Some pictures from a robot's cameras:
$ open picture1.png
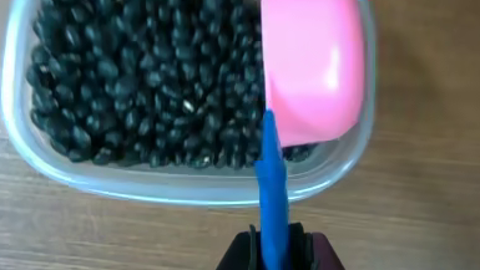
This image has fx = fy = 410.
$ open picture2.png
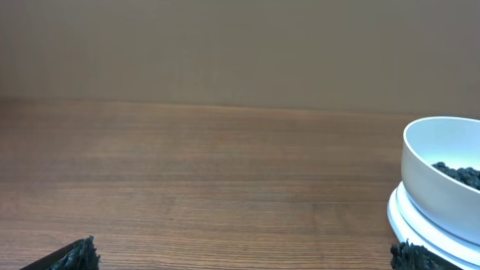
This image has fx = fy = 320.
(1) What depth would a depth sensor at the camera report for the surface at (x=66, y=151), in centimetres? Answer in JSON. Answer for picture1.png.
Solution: {"result_cm": 18.1}
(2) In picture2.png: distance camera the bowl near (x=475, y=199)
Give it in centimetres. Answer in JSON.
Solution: {"result_cm": 23.7}
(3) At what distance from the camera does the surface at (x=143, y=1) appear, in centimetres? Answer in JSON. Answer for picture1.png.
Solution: {"result_cm": 19.2}
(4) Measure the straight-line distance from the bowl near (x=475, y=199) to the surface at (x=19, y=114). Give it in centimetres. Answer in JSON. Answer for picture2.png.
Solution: {"result_cm": 64.2}
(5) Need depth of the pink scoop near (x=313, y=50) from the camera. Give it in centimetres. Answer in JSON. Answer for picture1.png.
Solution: {"result_cm": 12.5}
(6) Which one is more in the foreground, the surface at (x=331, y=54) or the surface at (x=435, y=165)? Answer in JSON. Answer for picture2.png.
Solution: {"result": "surface at (x=435, y=165)"}
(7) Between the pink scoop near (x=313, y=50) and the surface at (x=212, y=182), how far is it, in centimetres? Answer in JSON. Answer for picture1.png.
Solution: {"result_cm": 8.2}
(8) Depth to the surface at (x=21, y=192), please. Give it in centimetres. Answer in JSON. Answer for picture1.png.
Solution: {"result_cm": 24.5}
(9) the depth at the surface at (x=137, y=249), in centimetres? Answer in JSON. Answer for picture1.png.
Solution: {"result_cm": 24.6}
